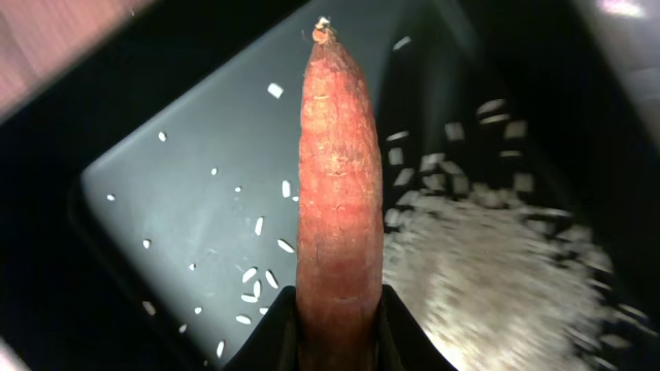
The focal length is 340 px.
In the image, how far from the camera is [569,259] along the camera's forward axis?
0.436 feet

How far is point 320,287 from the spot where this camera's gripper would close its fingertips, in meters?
0.018

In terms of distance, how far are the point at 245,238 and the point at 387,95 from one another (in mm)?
78

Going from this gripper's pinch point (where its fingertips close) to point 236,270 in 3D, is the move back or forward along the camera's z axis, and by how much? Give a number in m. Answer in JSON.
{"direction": "forward", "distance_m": 0.040}

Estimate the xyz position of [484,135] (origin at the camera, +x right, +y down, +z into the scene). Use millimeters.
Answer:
(58, -19, 128)

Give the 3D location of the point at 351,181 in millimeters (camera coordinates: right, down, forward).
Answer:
(4, -1, 81)

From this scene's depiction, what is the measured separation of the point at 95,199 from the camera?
0.133 meters

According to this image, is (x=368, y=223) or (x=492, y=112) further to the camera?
(x=492, y=112)

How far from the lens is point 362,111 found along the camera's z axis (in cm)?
8.4

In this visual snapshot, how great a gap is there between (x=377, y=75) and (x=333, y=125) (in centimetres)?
5.4

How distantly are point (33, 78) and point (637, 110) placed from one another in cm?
22.9

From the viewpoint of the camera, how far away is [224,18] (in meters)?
0.120

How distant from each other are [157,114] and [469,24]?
0.123 metres

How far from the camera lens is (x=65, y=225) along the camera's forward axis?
0.134 m

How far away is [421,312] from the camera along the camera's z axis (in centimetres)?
13.6

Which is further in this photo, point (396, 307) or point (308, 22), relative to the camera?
point (308, 22)

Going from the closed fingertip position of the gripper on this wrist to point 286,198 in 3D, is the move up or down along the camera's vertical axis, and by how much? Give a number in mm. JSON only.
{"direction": "up", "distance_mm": 29}

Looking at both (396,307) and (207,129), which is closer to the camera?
(396,307)

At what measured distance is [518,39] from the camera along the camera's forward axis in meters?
0.123

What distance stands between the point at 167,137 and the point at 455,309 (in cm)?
13.4

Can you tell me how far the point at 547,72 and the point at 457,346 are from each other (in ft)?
0.372

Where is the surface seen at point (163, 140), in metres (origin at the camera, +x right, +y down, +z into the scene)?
(-0.066, -0.018, 0.130)

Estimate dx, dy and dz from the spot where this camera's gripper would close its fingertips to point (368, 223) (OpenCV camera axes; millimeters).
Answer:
(10, -25, -14)

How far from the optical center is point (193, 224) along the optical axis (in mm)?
134

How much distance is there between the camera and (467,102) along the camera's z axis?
126mm
